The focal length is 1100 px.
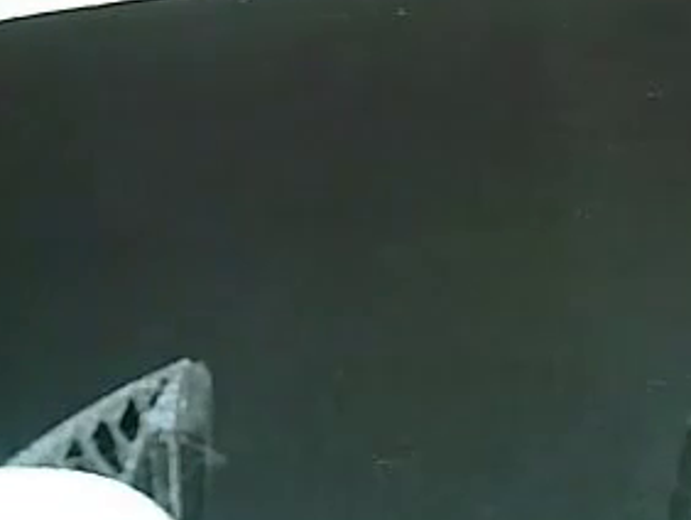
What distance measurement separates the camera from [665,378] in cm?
33.9

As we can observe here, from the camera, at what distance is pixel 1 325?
1.204 ft

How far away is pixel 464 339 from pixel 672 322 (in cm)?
6.3

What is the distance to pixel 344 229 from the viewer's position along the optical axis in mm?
370

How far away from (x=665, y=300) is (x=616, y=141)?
59 millimetres

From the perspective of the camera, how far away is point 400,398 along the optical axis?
34.4cm

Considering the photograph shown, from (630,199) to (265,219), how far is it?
0.12m

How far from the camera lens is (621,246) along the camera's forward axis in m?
0.36

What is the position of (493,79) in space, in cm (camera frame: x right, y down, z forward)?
(5.2, -6.3, 38.8)

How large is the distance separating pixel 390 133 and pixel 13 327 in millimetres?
144

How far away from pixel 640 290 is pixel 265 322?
119mm

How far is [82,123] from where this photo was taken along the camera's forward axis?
1.297 ft

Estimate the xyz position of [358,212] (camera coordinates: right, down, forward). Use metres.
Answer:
(0.005, -0.016, 0.372)

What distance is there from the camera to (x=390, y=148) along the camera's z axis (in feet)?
1.25

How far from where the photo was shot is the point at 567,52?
0.39m

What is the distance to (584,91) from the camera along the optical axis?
15.08 inches

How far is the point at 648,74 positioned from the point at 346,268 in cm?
12.4

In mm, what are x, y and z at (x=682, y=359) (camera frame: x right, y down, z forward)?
(101, 30, 341)
